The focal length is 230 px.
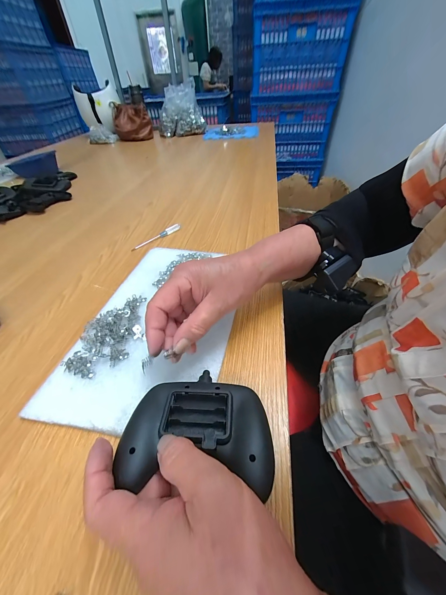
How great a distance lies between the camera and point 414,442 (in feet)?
0.663

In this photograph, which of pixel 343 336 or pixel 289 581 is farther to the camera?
pixel 343 336

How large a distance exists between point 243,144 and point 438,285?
1.206m

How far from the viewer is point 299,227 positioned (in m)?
0.297

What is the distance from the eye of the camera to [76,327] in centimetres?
32.6

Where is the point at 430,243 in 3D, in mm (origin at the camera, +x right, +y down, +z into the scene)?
(189, -49, 211)

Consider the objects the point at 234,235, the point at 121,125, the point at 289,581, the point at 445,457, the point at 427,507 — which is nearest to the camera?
the point at 289,581

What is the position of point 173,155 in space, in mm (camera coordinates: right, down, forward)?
(-240, -686, 1120)

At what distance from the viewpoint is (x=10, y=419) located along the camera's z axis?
239mm

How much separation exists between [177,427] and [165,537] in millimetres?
73

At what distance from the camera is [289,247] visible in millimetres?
269

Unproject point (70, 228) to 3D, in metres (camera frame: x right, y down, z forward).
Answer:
(-0.377, -0.171, 0.570)

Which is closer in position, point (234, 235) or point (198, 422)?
point (198, 422)

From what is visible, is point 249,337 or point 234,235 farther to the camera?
point 234,235

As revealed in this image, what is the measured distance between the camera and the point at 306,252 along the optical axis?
0.277 metres

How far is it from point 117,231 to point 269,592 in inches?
22.89

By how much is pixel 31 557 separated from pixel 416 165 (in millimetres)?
480

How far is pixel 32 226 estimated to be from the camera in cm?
57.1

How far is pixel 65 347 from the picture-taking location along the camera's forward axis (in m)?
0.304

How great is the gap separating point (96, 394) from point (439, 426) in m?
0.302

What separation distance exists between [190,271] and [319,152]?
2315 millimetres

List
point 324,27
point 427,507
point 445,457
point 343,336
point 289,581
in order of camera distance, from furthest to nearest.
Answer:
point 324,27 > point 343,336 > point 427,507 > point 445,457 > point 289,581

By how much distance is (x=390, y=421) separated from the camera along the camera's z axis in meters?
0.224
